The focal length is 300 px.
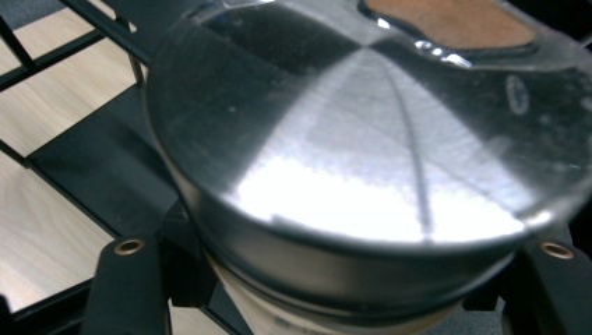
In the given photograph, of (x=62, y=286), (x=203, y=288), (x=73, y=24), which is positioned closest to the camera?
(x=203, y=288)

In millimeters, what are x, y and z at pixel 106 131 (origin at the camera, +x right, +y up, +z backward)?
(-278, 52, -445)

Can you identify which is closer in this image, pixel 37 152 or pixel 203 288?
pixel 203 288

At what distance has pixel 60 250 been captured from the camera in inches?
15.10

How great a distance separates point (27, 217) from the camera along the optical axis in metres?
0.389

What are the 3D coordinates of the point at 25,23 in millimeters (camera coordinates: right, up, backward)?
(-465, 249, -522)

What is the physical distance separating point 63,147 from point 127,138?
81 millimetres

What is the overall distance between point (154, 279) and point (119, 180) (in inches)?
16.57

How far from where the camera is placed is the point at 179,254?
7.9 centimetres

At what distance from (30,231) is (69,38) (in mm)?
350

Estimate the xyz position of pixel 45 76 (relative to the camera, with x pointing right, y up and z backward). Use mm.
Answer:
(-390, 142, -469)

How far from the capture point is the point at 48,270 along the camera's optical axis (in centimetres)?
37.3

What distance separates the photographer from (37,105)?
0.446 meters

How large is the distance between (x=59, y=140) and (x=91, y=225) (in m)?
0.131

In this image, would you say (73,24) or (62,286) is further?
(73,24)

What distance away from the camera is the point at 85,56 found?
50.4 centimetres

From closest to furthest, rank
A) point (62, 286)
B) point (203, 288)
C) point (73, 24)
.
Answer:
point (203, 288)
point (62, 286)
point (73, 24)

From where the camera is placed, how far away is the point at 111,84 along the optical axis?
493mm

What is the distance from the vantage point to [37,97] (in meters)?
0.452

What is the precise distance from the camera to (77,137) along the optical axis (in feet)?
1.415

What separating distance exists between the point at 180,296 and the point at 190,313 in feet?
1.172

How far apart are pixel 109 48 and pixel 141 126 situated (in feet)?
0.589
